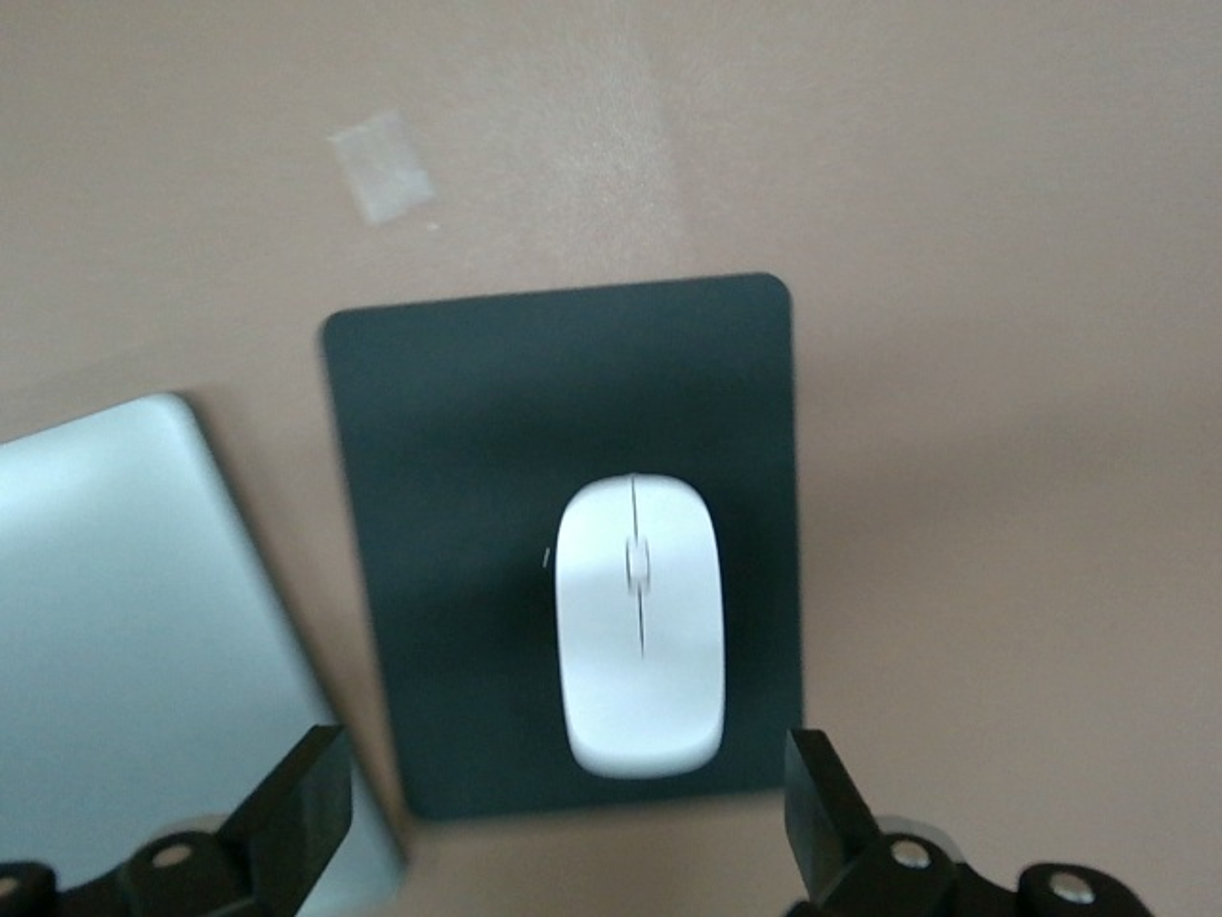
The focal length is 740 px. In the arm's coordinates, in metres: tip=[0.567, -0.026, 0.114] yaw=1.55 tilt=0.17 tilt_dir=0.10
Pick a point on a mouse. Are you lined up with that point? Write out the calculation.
Mouse: pixel (638, 572)
Spot straight below the gripper: (581, 575)
Gap right in the image: about 0.020 m
Gap up in the image: about 0.001 m
Image right, in the arm's axes = (cos(yaw), sin(yaw)) = (cos(1.55), sin(1.55)) = (0.021, 1.000)
Image up, in the arm's axes = (-sin(yaw), cos(yaw)) = (-1.000, 0.021)
Move = gap right * image right + gap up * image up = 0.020 * (0.021, 1.000) + 0.001 * (-1.000, 0.021) = (-0.001, 0.020) m
New position = tip + move = (0.567, -0.026) + (-0.001, 0.020) = (0.566, -0.006) m
Length of the move = sqrt((-0.001)^2 + 0.020^2) = 0.02002 m
Lined up (within 0.02 m)? 0.02002 >= 0.02, so no
